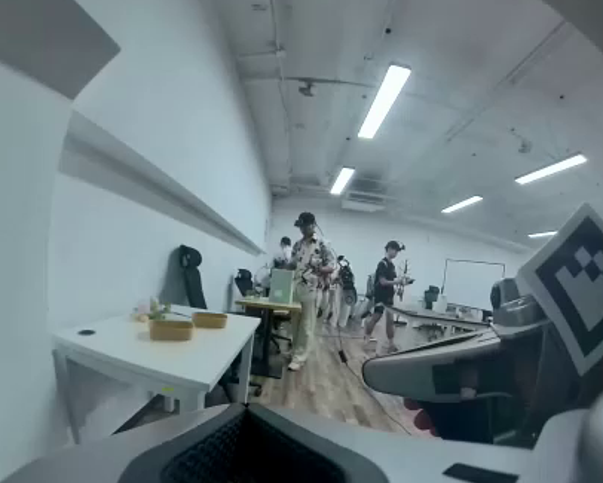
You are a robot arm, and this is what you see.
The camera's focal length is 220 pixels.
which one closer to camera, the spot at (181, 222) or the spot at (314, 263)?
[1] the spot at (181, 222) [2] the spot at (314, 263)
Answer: [1] the spot at (181, 222)
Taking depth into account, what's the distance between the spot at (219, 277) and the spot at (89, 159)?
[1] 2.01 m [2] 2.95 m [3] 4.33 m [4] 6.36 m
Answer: [1] 2.01 m
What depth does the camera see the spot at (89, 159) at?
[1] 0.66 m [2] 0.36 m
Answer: [1] 0.66 m
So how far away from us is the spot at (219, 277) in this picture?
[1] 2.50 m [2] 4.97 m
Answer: [1] 2.50 m
